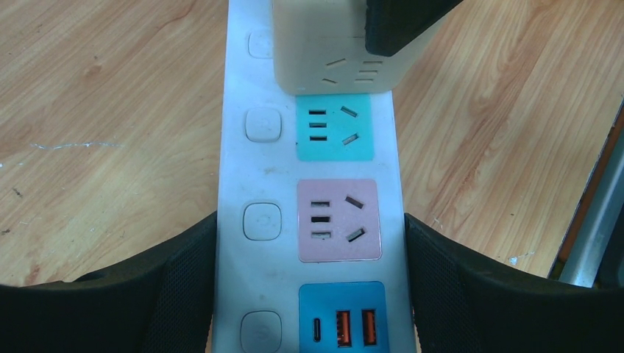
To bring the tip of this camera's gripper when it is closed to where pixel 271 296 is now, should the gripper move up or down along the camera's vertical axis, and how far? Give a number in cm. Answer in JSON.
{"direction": "down", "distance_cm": 2.6}

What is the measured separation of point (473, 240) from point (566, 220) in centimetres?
5.7

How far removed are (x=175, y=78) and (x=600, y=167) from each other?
249 millimetres

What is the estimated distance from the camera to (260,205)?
12.9cm

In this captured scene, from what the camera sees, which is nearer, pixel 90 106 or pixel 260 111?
pixel 260 111

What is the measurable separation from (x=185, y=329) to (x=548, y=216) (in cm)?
18.5

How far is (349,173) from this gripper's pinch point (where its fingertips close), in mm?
29

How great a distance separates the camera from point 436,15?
0.091 meters

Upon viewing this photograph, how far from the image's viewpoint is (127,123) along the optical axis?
165 millimetres

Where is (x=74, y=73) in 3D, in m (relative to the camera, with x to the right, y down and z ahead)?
(-0.131, -0.058, 0.170)

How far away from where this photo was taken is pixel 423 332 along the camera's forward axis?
0.383 feet

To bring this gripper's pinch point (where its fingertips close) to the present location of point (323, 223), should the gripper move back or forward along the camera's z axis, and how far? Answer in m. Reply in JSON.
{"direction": "back", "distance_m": 0.020}

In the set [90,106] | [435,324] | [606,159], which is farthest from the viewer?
[606,159]

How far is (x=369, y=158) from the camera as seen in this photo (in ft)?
0.453

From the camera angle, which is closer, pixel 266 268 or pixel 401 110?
pixel 266 268

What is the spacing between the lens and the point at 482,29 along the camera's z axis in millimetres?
202

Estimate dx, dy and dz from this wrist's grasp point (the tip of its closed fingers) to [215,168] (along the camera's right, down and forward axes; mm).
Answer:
(-51, -24, 13)

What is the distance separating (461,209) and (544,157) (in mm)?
63

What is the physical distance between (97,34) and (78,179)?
8.5 centimetres

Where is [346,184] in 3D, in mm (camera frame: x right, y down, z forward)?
(12, 2, 134)

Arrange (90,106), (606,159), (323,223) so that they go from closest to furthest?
(323,223) → (90,106) → (606,159)

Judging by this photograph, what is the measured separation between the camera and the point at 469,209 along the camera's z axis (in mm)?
169

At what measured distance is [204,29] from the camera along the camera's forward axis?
7.24 inches

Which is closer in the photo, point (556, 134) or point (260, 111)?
point (260, 111)

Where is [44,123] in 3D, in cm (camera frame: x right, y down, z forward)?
(-14.0, -2.9, 16.1)

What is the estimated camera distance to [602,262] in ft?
0.550

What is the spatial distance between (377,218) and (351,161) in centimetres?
2.6
